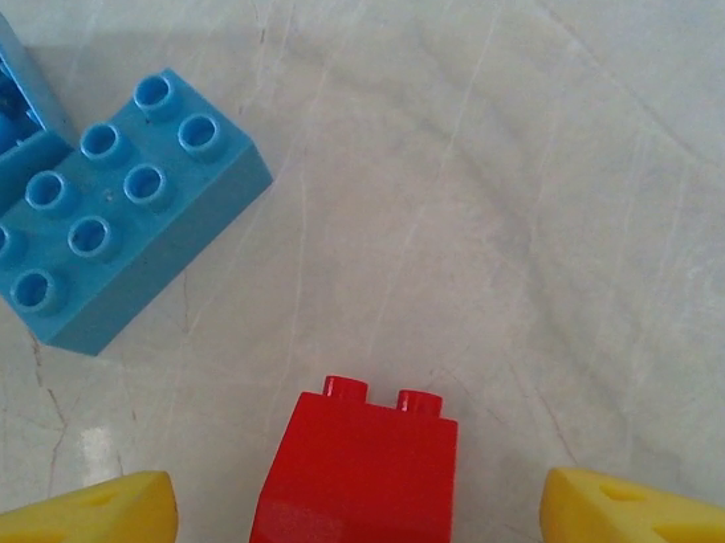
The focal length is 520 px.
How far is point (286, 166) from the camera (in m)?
0.135
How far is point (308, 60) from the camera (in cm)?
14.2
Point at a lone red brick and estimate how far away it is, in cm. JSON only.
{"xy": [355, 499], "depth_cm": 8.6}
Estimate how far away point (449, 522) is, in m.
0.083
